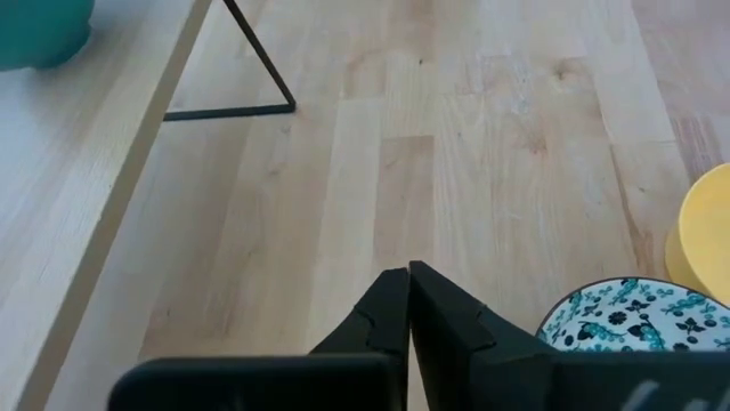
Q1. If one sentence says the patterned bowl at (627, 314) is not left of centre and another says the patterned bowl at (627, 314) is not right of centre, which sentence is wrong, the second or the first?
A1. the second

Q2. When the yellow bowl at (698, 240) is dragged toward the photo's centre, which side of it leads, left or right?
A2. left

